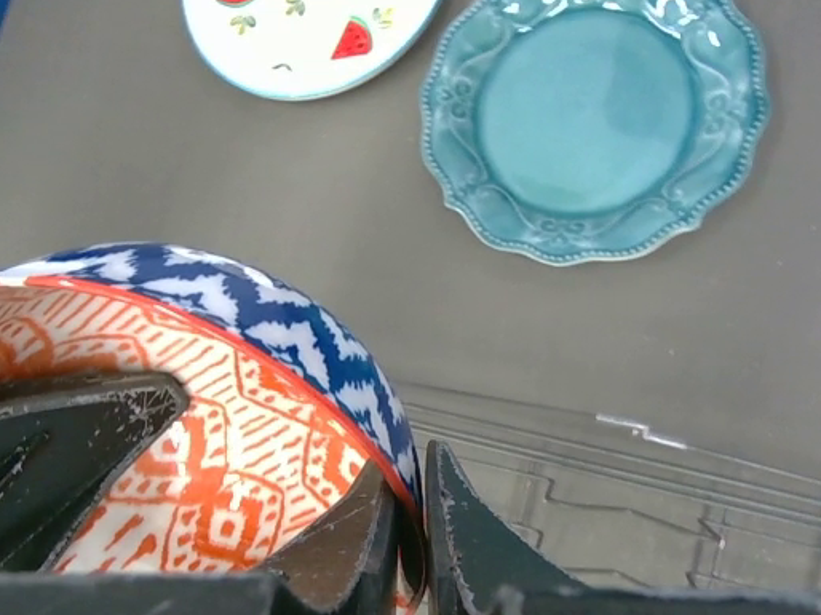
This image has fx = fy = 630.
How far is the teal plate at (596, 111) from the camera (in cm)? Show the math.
Physical size ≈ 20.2 cm
Opposite edges: (424, 123), (765, 123)
Size in the image = 765 − 424 = 341 px
Distance from the camera = focal length × physical size / size in the image = 630 × 20.2 / 341 = 37.3 cm
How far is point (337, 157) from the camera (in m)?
0.439
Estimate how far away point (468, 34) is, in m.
0.403
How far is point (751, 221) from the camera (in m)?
0.372
